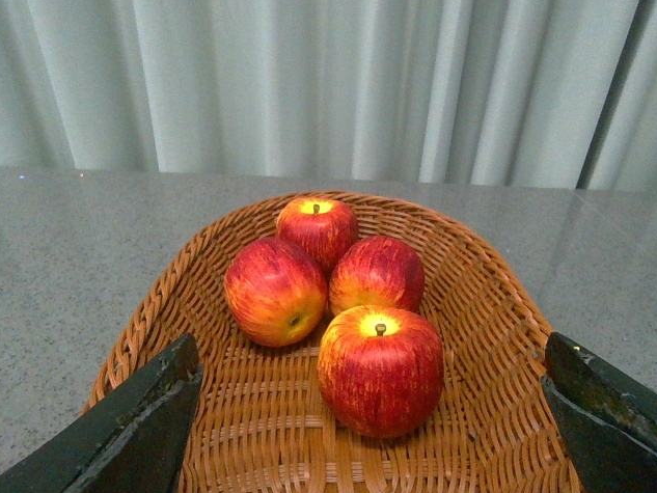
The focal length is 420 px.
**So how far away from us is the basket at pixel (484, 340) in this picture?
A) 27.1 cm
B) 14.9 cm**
A

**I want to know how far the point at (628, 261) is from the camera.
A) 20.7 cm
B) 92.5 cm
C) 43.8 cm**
C

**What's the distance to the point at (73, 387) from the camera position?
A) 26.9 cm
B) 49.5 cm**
A

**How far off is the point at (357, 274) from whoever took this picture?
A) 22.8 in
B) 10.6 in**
B

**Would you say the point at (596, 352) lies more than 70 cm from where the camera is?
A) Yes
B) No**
B

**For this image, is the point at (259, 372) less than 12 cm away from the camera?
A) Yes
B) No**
B

